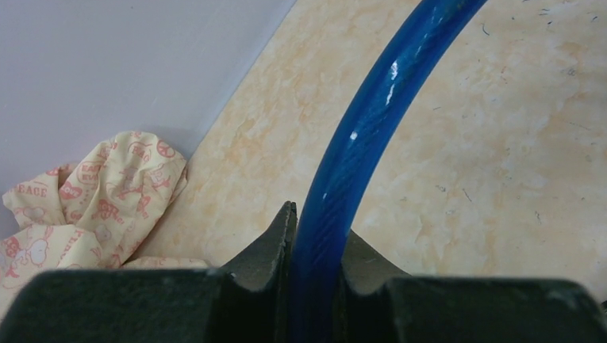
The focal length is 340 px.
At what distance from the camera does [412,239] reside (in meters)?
0.322

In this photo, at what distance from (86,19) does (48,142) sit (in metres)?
0.176

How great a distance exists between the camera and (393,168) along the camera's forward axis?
363 mm

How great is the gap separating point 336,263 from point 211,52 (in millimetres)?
553

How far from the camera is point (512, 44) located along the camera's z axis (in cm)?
34.0

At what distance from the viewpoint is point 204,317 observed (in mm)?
33

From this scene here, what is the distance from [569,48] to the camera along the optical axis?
30.8 cm

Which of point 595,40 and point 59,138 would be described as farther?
point 59,138

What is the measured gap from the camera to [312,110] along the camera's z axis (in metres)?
0.465

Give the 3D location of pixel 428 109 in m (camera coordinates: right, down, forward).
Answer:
(0.134, -0.067, 0.365)

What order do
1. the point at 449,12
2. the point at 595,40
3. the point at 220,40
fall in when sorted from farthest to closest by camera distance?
the point at 220,40 > the point at 595,40 > the point at 449,12

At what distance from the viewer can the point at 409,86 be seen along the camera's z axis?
0.080 meters

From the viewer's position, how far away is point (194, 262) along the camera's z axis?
0.450 meters

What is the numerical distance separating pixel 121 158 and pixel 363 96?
500mm

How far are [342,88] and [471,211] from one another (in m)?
0.229

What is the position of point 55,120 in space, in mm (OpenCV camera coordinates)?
(-338, -70, 469)

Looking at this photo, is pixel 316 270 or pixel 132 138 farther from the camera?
pixel 132 138
